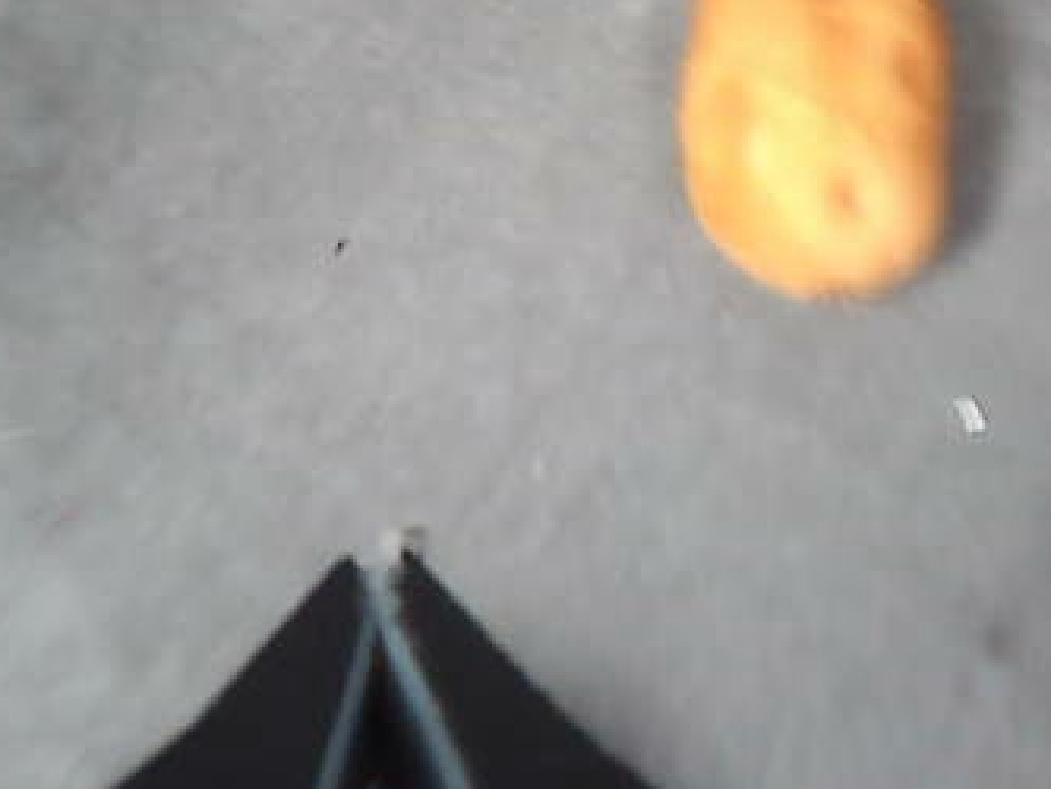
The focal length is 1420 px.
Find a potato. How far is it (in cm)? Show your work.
Position in the image: (815, 96)
Edge pixels: (683, 96), (948, 96)
Apparent size = 948 - 683 = 265 px
True size ≈ 5.8 cm
Depth = focal length × true size / apparent size = 1420 × 5.8 / 265 = 31.1 cm
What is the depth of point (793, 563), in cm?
34.0
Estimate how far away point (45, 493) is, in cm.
40.6
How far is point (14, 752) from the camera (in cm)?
38.7
